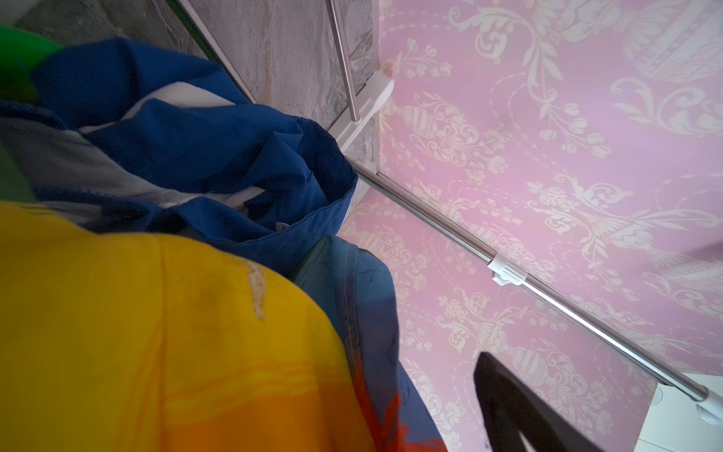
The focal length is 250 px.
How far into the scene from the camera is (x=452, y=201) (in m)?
0.759

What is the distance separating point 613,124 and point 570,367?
0.652m

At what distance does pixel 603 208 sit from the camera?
0.463m

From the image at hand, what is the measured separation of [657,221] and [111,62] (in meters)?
0.689

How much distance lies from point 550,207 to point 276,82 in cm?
57.4

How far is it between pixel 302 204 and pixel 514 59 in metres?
0.394

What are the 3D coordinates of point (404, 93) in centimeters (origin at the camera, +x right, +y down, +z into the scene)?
(10.3, -27.1, 57.1)

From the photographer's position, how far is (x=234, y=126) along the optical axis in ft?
0.572

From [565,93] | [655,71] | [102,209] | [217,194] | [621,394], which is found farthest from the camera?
[621,394]

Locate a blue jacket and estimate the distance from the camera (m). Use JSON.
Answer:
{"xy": [215, 156], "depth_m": 0.177}

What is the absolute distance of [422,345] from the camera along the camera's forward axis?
29.45 inches

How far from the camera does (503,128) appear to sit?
476mm

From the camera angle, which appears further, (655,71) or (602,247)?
(602,247)

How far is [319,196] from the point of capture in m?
0.232

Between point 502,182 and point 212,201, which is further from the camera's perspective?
point 502,182

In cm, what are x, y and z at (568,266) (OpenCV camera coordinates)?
(52.5, 10.3, 63.4)

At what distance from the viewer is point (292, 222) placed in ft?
0.697

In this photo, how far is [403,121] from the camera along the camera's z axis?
642 mm
